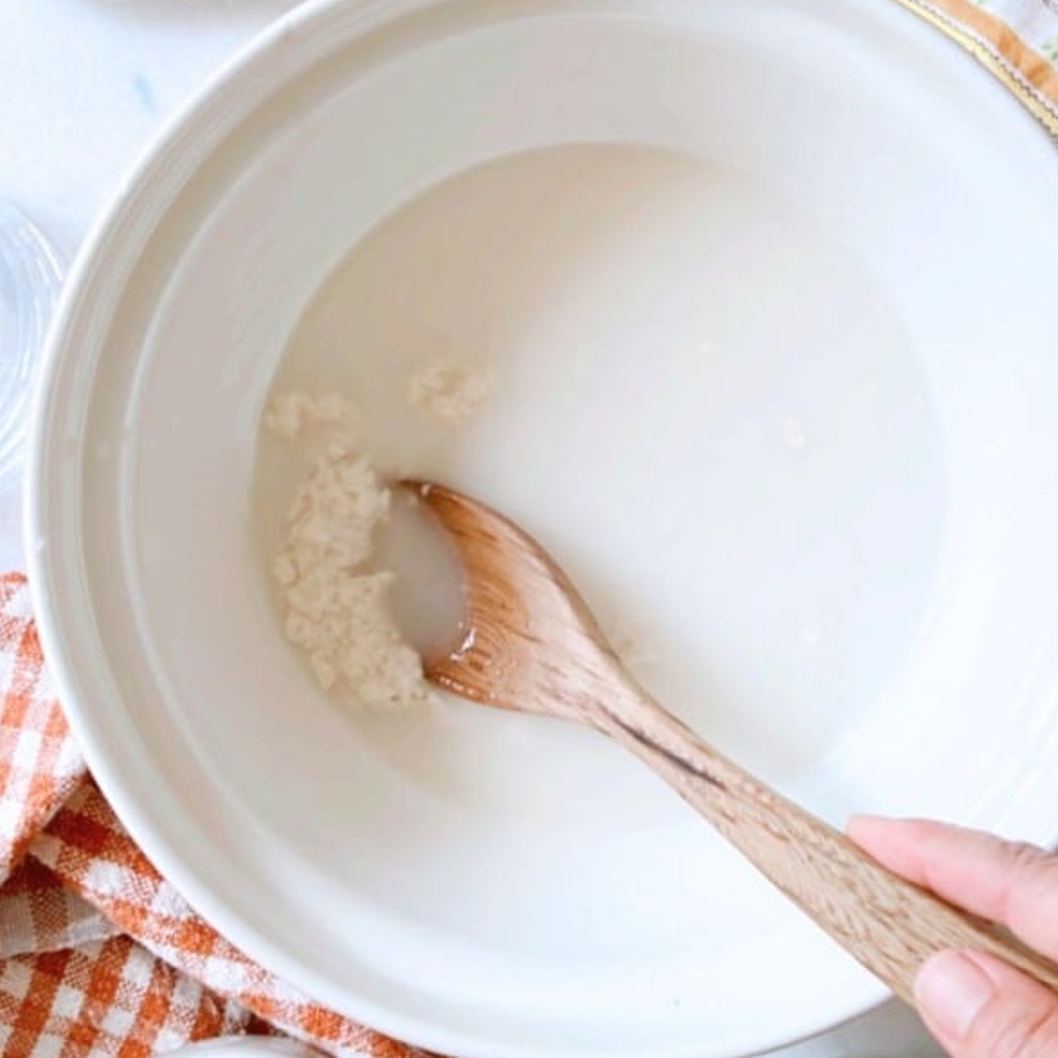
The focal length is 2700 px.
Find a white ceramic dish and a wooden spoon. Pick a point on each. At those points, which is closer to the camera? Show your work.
White ceramic dish: pixel (656, 419), depth ≈ 69.7 cm
Wooden spoon: pixel (775, 833), depth ≈ 59.1 cm
Depths: 59.1 < 69.7
Closer to the camera: wooden spoon
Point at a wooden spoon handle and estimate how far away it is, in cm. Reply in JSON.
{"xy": [840, 875], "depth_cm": 57.0}
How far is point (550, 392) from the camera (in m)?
0.699
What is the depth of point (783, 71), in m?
0.662
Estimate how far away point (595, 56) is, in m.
0.668
